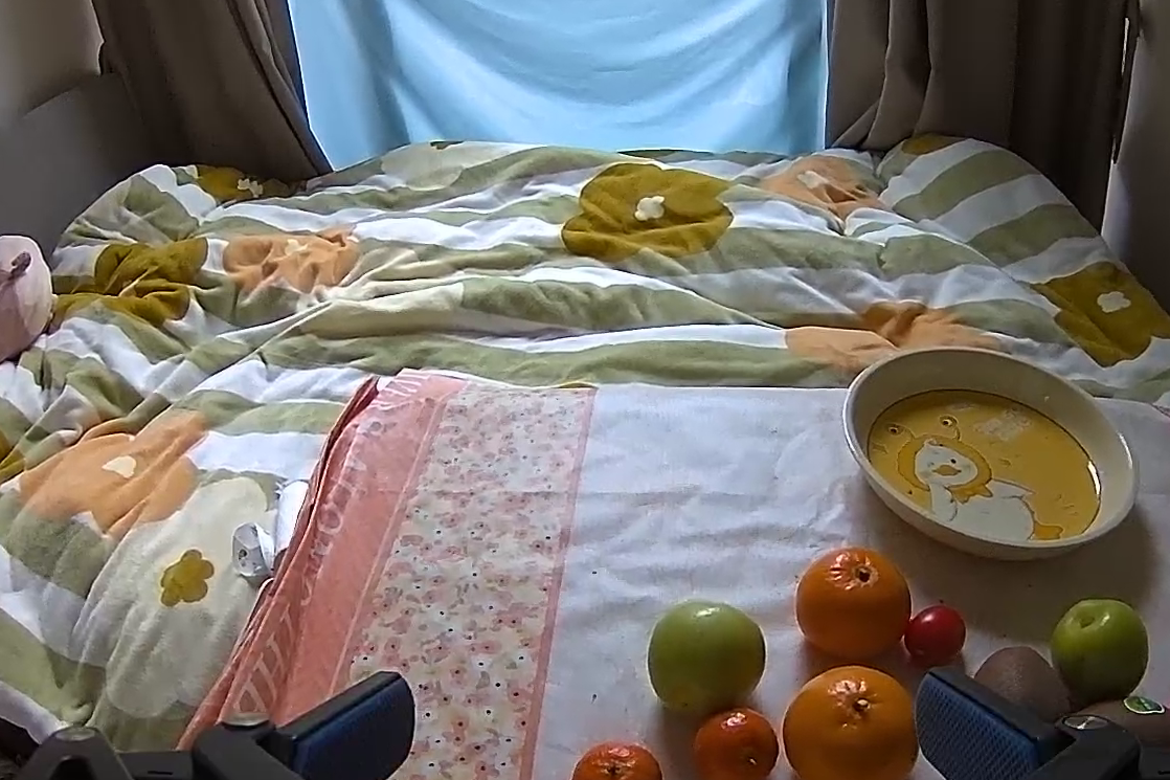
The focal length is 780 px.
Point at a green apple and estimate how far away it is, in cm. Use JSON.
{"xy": [707, 645], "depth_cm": 34.6}
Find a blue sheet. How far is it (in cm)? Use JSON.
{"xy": [603, 12], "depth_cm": 139.1}
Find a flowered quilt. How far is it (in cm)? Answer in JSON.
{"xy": [57, 565], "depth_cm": 65.5}
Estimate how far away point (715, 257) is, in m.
1.01
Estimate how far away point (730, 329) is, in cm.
91.0
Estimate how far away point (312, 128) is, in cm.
153.7
